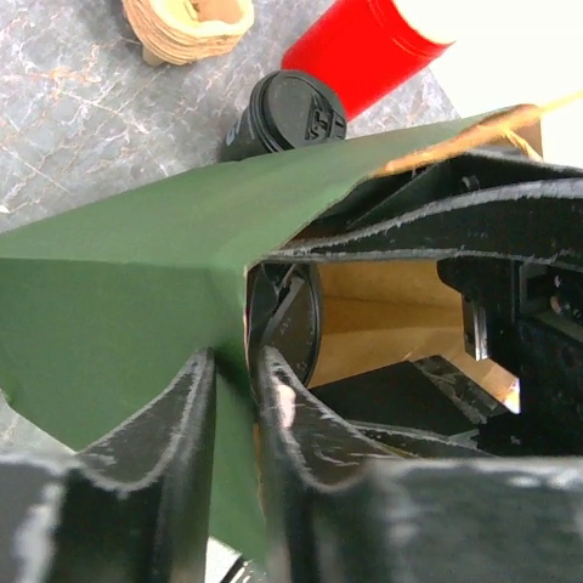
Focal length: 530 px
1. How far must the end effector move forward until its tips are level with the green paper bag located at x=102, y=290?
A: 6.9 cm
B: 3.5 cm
B
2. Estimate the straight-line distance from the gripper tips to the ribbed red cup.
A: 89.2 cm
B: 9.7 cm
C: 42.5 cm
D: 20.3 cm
C
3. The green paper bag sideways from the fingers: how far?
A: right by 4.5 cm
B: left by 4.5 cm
B
